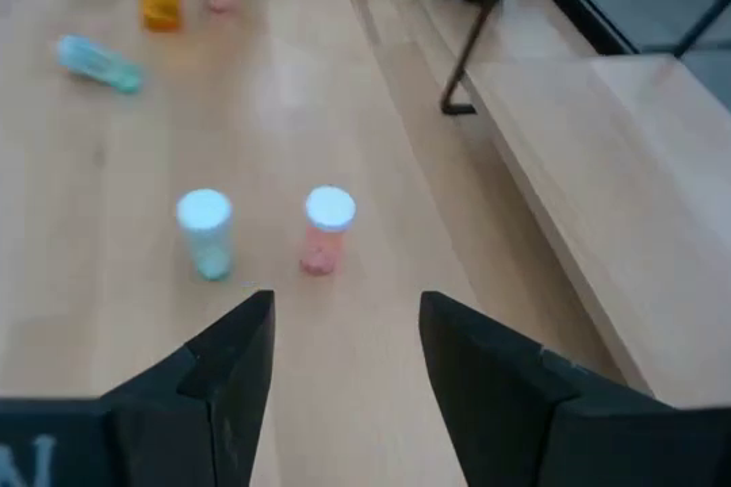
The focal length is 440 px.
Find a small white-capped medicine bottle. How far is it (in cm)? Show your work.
Location: (205, 211)
Opposite edges: (184, 234), (229, 234)
Size in pixels = 229 − 184 = 45 px
Physical size ≈ 2.3 cm
Distance = focal length × physical size ÷ size in pixels = 440 × 2.3 ÷ 45 = 22.5 cm
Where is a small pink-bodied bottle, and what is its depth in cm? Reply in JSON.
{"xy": [330, 207], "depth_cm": 23.5}
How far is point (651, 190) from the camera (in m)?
0.29
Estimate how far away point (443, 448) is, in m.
0.23
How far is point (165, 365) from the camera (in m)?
0.07
